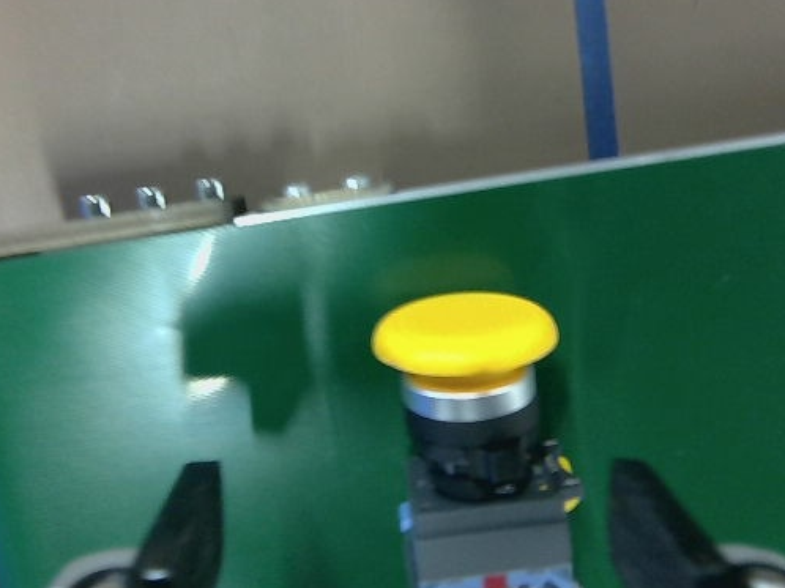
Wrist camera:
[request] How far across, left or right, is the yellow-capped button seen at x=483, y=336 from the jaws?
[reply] right by 0.014m
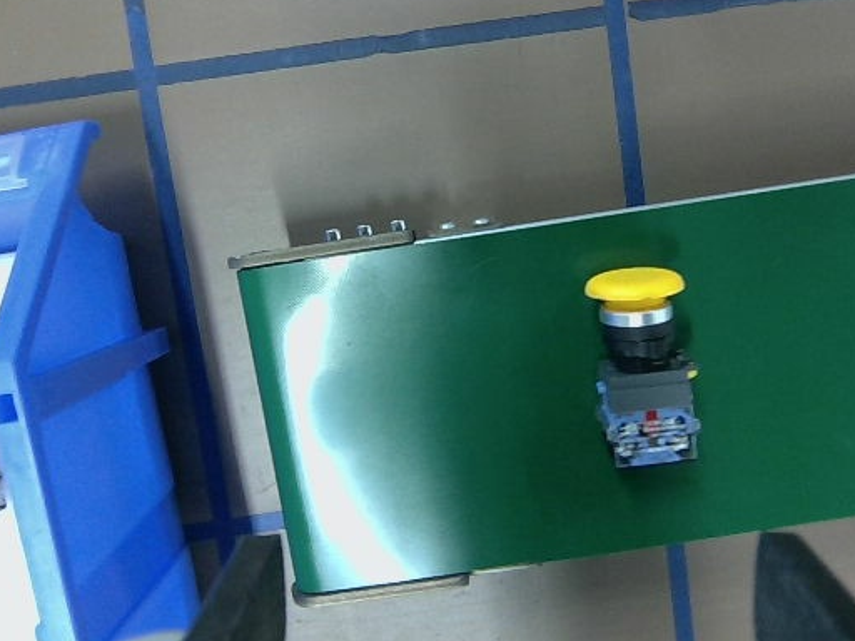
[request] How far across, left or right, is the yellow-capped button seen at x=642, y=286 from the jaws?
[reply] right by 0.059m
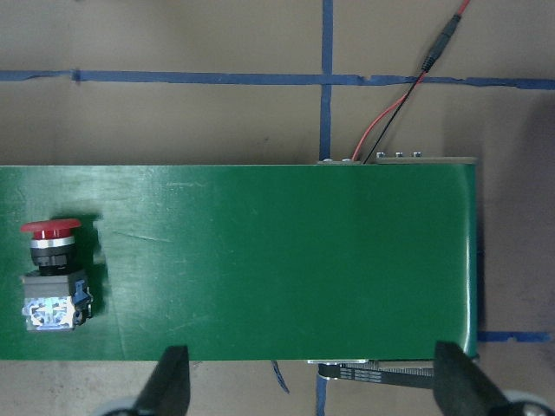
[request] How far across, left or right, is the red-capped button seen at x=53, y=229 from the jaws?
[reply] left by 0.178m
